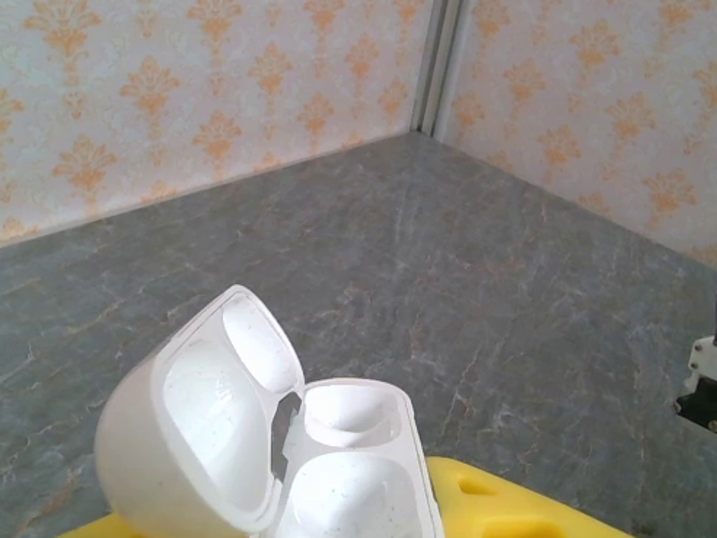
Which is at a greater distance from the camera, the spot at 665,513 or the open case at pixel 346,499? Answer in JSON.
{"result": "spot at 665,513"}
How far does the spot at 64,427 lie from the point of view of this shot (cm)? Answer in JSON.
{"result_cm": 32.6}
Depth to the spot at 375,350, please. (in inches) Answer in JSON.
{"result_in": 16.5}
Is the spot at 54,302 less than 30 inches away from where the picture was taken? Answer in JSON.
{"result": true}
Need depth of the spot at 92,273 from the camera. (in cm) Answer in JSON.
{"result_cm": 44.7}
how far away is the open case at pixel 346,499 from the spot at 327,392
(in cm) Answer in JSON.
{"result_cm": 3.4}
